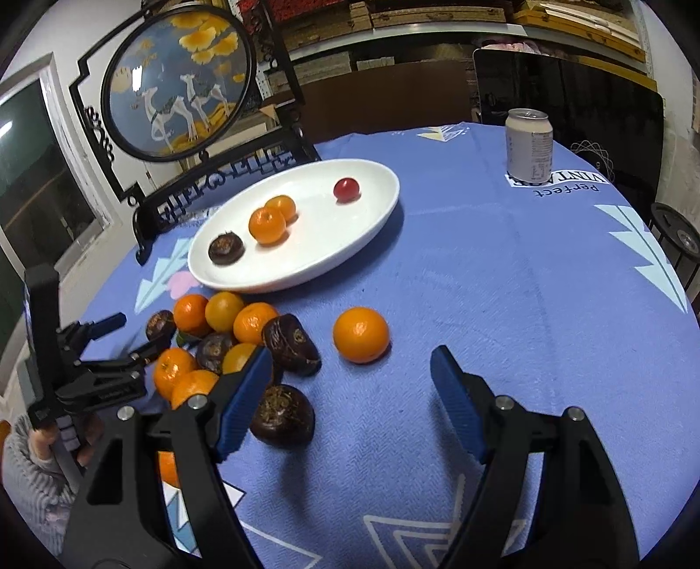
Operator: How much is the width of the lone orange? Use cm.
Robot: 3.4 cm
Operator: Distance from camera: which is greater, the drink can or the chestnut?
Robot: the drink can
Operator: depth of the black-framed deer screen
Use cm.
Robot: 29.1 cm
